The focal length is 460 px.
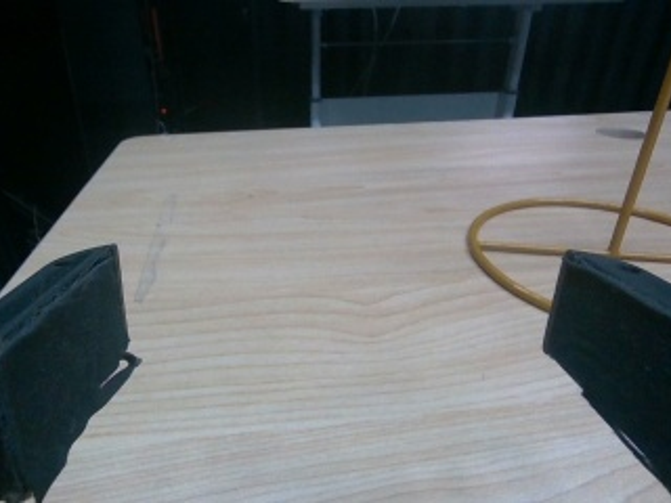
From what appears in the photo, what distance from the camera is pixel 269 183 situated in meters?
0.391

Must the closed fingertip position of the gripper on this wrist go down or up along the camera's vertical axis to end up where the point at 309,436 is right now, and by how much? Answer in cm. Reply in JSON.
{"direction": "down", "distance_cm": 6.0}

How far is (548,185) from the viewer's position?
39.2cm

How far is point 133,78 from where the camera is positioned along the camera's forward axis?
124.3 cm

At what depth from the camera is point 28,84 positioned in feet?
3.686

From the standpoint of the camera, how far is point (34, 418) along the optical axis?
2.34 inches

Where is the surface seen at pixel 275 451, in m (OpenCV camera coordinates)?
(-0.022, 0.071, 0.160)

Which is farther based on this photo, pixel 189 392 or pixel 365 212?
pixel 365 212

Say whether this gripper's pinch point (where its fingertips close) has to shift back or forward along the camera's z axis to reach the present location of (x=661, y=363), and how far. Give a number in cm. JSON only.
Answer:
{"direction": "back", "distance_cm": 4.1}

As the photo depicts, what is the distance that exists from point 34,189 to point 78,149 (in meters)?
0.179

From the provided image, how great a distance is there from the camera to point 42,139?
1194mm

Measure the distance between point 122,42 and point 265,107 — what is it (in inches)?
22.17

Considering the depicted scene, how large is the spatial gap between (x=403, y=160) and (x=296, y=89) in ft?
4.585

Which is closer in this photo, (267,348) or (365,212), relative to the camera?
(267,348)

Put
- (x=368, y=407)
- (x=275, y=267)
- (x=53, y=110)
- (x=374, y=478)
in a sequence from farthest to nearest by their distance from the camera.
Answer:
1. (x=53, y=110)
2. (x=275, y=267)
3. (x=368, y=407)
4. (x=374, y=478)

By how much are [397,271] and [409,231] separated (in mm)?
53

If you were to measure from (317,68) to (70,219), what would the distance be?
143.9cm

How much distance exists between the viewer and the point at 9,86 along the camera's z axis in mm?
1111

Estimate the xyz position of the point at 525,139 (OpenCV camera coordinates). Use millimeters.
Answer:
(204, -121, 512)

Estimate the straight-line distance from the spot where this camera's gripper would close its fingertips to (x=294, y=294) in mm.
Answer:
134

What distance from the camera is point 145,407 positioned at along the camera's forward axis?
17.4 cm

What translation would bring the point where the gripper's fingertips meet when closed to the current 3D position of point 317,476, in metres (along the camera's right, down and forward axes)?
(-0.005, 0.068, 0.039)

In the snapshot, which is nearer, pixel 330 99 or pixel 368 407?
pixel 368 407

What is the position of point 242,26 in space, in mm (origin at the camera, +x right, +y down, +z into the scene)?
(-316, -760, 1507)

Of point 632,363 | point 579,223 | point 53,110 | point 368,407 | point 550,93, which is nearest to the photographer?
point 632,363

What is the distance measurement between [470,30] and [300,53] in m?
0.731

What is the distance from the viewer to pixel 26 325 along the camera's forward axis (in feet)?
0.195
